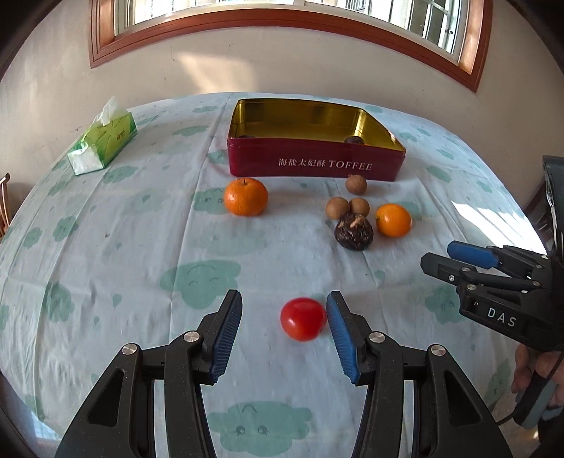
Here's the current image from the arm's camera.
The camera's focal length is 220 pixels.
Input: From the viewpoint of someone looking back toward the camera, is the orange @ (x=245, y=196) left of the wrinkled dark fruit @ (x=353, y=229)?
Output: No.
Input: Which side of the frame should the arm head for if it wants to touch the green tissue pack: right or left?
Output: Left.
Input: Taking the top-left corner as the origin, which would have the minimum y pixel coordinate, the red tomato @ (x=302, y=315) or the green tissue pack?
Output: The green tissue pack.
Input: If the photo were rotated 180 degrees, would the green tissue pack be to the left or right of the red tomato @ (x=302, y=315)?
Output: Right.
Input: Working up from the photo's lower edge, would the wrinkled dark fruit @ (x=353, y=229) be met sooner than the red tomato @ (x=302, y=315)?
Output: No.
Input: If the lens is focused on the green tissue pack, should I tell the photographer to turn the focus nearer or farther to sharpen the red tomato @ (x=302, y=315)?
Output: Nearer.
